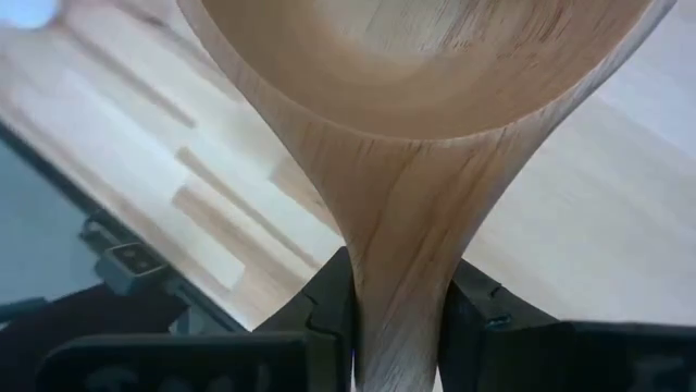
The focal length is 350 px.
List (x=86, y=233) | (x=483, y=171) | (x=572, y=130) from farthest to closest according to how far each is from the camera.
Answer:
(x=86, y=233) → (x=572, y=130) → (x=483, y=171)

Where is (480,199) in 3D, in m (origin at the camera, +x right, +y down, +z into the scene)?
(0.026, 0.000, 0.071)

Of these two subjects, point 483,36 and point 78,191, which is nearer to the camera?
point 483,36

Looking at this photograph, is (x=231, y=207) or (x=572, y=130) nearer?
(x=572, y=130)

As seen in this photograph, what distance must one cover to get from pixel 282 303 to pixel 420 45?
0.314 meters

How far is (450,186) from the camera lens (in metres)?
0.071

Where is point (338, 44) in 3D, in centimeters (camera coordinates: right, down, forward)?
(-0.3, -4.8, 11.0)

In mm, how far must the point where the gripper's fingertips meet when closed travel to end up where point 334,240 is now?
249

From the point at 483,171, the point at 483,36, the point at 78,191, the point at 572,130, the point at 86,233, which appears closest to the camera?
the point at 483,171

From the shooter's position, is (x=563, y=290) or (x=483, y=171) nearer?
(x=483, y=171)

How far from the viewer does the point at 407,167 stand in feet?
0.233

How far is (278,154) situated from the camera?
36.4 cm

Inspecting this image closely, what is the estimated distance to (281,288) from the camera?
0.368 meters

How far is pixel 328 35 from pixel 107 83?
0.402 metres

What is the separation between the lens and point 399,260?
7.6 cm

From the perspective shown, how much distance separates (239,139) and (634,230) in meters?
0.383

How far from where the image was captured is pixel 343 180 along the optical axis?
75 mm

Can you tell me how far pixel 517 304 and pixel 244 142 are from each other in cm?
34.4

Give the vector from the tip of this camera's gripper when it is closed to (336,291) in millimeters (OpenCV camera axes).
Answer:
(-13, 1, -34)

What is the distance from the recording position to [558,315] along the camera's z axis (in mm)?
322

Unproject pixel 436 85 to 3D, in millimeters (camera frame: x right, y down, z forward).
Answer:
(26, -33, 104)

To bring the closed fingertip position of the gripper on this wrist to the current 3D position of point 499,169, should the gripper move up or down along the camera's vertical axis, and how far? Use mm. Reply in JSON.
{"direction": "up", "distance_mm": 24}

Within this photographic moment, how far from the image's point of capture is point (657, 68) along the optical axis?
0.993ft

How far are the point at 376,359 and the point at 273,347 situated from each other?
0.183 ft

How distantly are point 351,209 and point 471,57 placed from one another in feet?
0.214

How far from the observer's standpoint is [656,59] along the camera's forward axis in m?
0.303

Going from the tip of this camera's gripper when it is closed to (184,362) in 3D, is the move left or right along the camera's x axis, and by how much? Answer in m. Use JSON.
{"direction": "left", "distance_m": 0.027}
